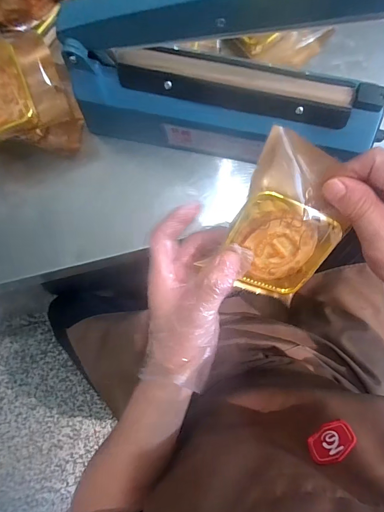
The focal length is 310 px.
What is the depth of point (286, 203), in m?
0.253
